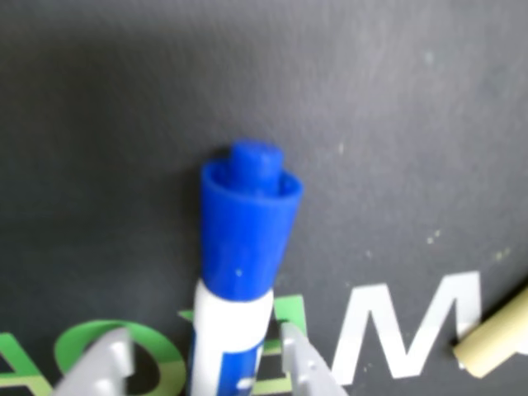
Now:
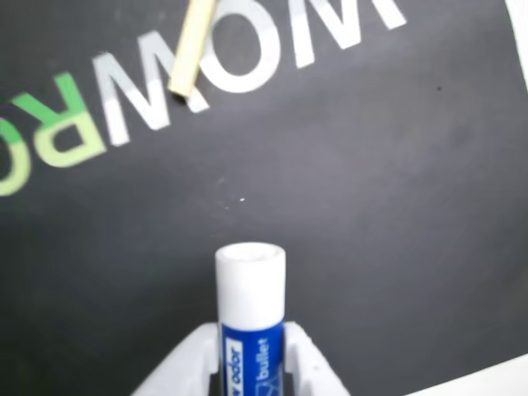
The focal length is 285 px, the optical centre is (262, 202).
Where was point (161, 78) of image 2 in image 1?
[443, 328]
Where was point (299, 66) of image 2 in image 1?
out of view
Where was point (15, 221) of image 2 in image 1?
out of view
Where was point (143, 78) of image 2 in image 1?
[420, 322]
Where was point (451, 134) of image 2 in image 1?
out of view
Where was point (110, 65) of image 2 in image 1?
[377, 299]
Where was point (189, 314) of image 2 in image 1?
out of view
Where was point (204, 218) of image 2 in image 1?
out of view
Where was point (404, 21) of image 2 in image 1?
out of view
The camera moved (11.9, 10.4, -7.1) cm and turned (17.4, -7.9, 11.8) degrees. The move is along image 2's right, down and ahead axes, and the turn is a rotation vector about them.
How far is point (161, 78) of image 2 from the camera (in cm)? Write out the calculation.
Same point in image 1: (443, 328)
Lens distortion: small
Corrected for the turn = (443, 328) rotated by (-17.4, 7.9, -11.8) degrees = (592, 415)
Shift in x = 592 - 161 = 431 px
Pixels from centre = 592 - 262 = 330 px
Depth = (focal length * move right - pixels from centre * move ahead) / shift = (285 * 11.9 - 330 * (-7.1)) / 431 = (3391.5 - (-2343)) / 431 = 5734.5 / 431 = 13.3 cm
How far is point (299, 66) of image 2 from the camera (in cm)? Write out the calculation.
Same point in image 1: out of view, so can't triangulate
Estimated depth ≈ 13.1 cm
